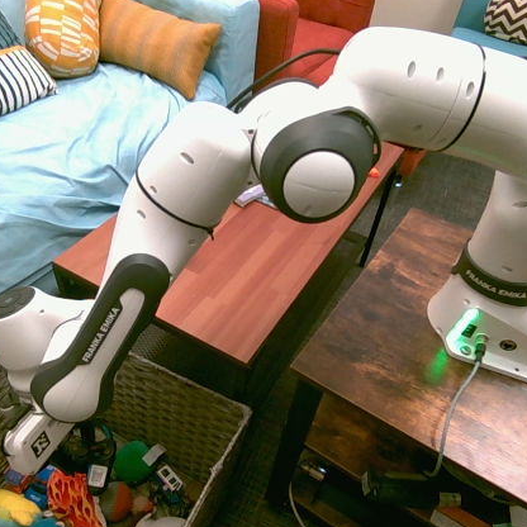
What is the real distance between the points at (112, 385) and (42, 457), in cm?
23.4
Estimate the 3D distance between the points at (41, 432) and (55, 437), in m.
0.032
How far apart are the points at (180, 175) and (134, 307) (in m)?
0.154
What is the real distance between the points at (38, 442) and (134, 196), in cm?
41.3
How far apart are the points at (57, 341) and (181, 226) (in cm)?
23.5
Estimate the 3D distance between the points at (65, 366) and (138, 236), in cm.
17.9
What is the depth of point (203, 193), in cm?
53.0
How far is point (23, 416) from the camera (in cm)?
70.9
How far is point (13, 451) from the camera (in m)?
0.702
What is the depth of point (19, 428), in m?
0.708
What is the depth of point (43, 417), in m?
0.731
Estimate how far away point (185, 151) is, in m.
0.513
